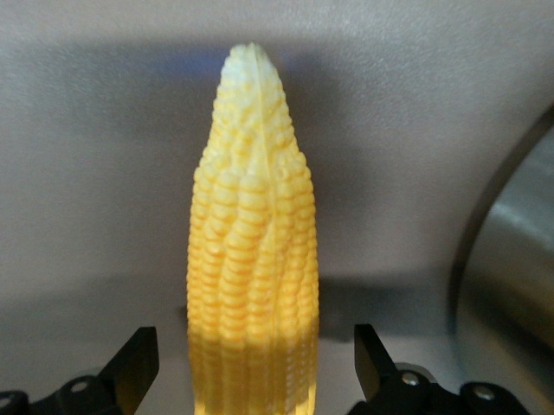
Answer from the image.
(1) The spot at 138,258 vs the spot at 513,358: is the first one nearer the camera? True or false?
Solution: False
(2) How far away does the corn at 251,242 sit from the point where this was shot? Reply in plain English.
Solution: The camera is 96 mm from the corn at 251,242.
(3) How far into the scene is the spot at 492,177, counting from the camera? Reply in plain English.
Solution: It's roughly 123 mm from the lens.
